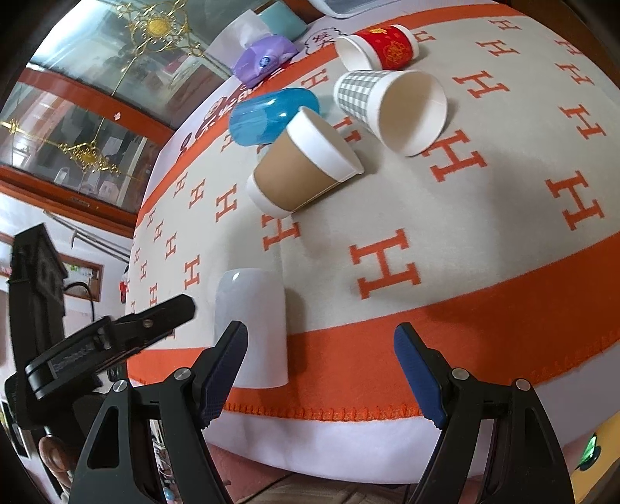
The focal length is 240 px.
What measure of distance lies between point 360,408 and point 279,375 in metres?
0.068

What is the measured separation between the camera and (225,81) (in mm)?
590

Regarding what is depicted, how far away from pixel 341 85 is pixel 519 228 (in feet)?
0.627

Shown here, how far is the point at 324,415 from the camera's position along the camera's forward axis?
6.73 inches

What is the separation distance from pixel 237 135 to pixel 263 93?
0.188 m

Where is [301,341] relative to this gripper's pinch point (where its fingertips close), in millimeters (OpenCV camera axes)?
(-17, 29, 70)

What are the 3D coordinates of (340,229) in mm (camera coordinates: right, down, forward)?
(17, -32, 203)

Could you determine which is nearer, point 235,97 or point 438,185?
point 438,185

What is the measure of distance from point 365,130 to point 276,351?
0.223 metres

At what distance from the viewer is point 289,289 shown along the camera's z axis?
218 mm

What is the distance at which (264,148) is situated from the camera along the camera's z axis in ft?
0.966

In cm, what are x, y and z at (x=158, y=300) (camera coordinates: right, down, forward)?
(-31.4, 6.6, 38.1)

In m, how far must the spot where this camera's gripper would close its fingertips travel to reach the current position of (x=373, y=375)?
0.066

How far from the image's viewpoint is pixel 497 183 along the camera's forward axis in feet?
0.449

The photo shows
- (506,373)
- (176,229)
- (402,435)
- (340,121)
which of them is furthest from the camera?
(176,229)

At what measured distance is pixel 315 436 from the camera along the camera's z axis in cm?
17.0

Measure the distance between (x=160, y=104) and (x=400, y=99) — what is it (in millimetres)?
900

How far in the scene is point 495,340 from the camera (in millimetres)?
120

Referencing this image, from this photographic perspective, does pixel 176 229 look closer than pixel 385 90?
No

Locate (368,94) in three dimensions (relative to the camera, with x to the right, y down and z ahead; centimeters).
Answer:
(3.6, -12.7, 13.9)

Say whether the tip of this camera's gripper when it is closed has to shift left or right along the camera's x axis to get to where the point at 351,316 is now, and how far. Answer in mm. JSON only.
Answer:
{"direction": "right", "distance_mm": 23}

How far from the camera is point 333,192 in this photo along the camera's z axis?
216mm

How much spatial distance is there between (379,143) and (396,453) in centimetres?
26.9

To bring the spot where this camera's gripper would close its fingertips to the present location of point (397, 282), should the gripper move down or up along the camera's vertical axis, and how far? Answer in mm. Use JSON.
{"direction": "up", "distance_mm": 25}

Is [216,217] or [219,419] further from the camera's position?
[216,217]

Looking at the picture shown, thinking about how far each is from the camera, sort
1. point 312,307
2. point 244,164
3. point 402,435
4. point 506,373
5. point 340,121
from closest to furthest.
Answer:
point 506,373, point 402,435, point 312,307, point 340,121, point 244,164

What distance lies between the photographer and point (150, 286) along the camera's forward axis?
423 mm
